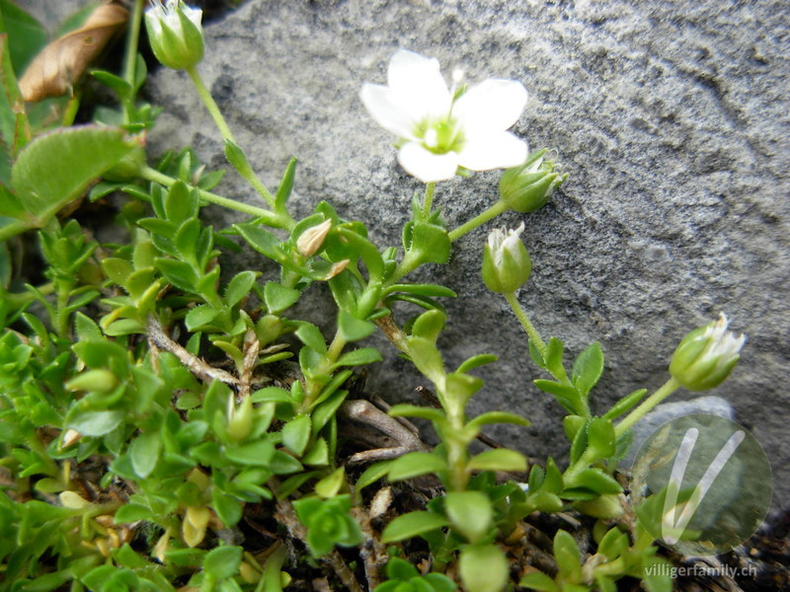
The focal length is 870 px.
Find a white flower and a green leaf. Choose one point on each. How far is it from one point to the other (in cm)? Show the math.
White flower: pixel (445, 118), depth ≈ 6.7 cm
Green leaf: pixel (68, 169), depth ≈ 7.0 cm
Difference across the image ≈ 3.0 cm
Depth difference = 7.0 - 6.7 = 0.3 cm
Straight-line distance = √(difference across the image² + depth difference²) = √(3.0² + 0.3²) = 3.0 cm
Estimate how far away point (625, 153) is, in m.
0.07
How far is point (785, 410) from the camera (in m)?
0.07
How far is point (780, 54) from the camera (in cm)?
6.5
